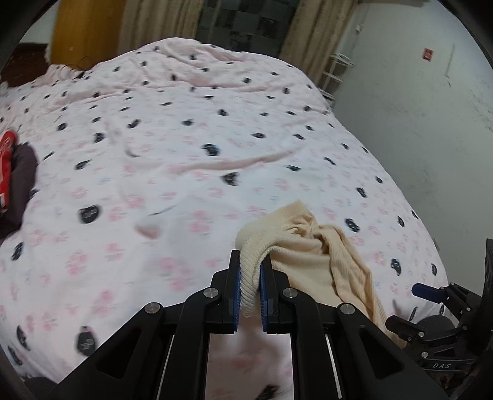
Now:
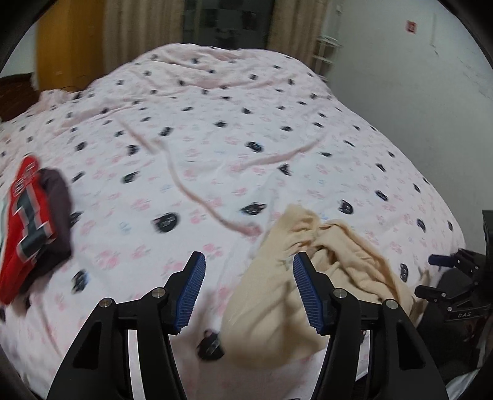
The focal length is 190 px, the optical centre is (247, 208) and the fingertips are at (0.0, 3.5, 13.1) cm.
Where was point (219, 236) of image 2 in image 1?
[126, 237]
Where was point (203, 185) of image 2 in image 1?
[136, 183]
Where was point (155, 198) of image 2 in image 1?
[92, 188]
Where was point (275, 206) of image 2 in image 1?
[197, 217]
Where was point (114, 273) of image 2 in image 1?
[37, 251]
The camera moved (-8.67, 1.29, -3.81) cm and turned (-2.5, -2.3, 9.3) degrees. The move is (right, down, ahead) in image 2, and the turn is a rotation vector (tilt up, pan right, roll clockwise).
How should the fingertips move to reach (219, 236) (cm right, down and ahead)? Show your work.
Match in image 1: (126, 237)
Lens distortion: too large to triangulate
Depth ≈ 22.2 cm
Right of the camera = (x - centre x) · depth / focal length = (219 - 247) · 22.2 / 190 = -3.3 cm
Down from the camera = (y - centre y) · depth / focal length = (236 - 208) · 22.2 / 190 = 3.3 cm
Offset = (right, down, depth) - fingertips = (-3.3, 3.3, 22.2) - (0.0, 3.5, 13.1) = (-3.3, -0.2, 9.1) cm
Is that point where the fingertips would close? no
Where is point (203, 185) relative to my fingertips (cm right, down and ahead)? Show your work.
Match in image 1: (136, 183)
Lens distortion: too large to triangulate
Depth ≈ 27.7 cm
Right of the camera = (x - centre x) · depth / focal length = (203 - 247) · 27.7 / 190 = -6.4 cm
Down from the camera = (y - centre y) · depth / focal length = (185 - 208) · 27.7 / 190 = -3.4 cm
Offset = (right, down, depth) - fingertips = (-6.4, -3.4, 27.7) - (0.0, 3.5, 13.1) = (-6.4, -6.9, 14.6) cm
Is that point where the fingertips would close? no
